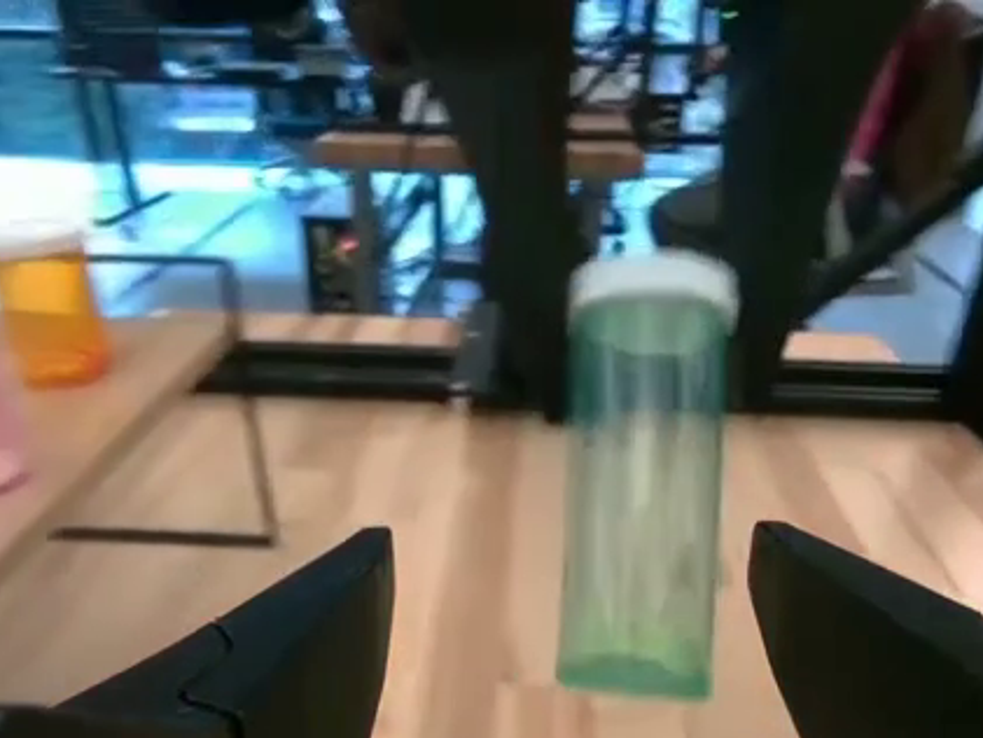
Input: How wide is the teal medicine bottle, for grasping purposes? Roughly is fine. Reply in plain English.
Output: My estimate is 0.02 metres.
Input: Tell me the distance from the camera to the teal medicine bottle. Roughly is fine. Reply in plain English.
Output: Estimated at 0.10 metres.
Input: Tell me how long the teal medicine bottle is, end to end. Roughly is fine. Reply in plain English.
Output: Around 0.06 metres, longest side.
